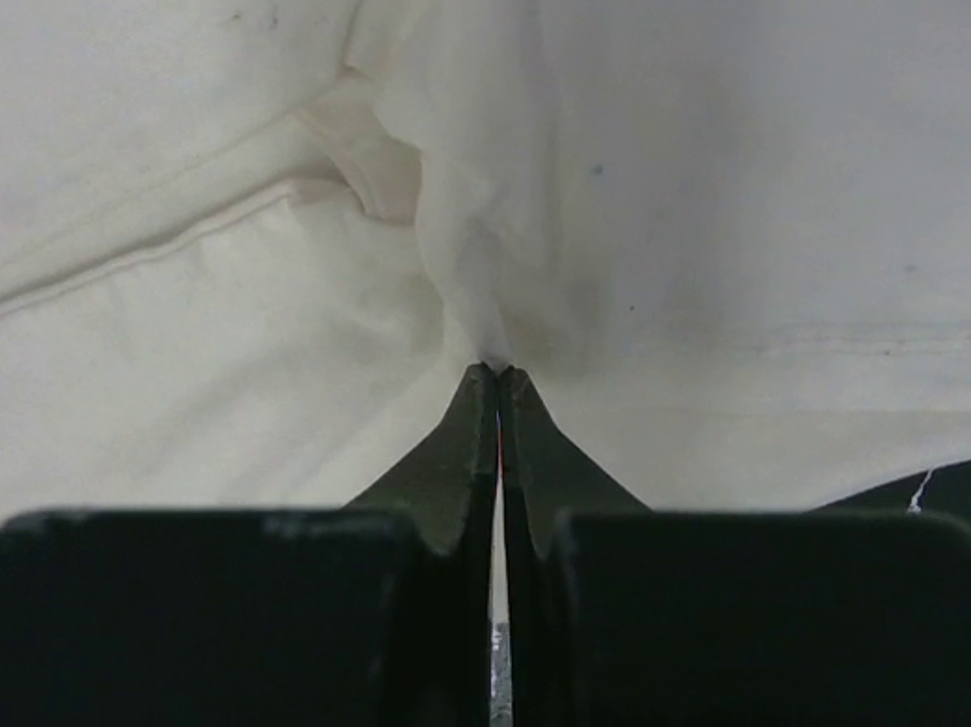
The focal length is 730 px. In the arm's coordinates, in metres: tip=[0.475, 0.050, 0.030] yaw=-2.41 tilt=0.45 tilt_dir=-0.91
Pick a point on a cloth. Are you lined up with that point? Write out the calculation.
Cloth: at (694, 127)
Where the gripper would land: (496, 362)
Gap right in the picture ~ 0.041 m
Gap up in the picture ~ 0.048 m
Picture right, in the arm's axes = (cos(yaw), sin(yaw)) = (cos(-2.41), sin(-2.41)) = (-0.744, -0.668)
Picture up, in the arm's axes = (-sin(yaw), cos(yaw)) = (0.668, -0.744)
Move = gap right * picture right + gap up * picture up = 0.041 * (-0.744, -0.668) + 0.048 * (0.668, -0.744) = (0.002, -0.063) m
New position = tip + move = (0.475, 0.050) + (0.002, -0.063) = (0.477, -0.013) m
Distance to move = sqrt(0.002**2 + (-0.063)**2) = 0.063 m
Lined up (within 0.02 m)? 0.063 >= 0.02, so no
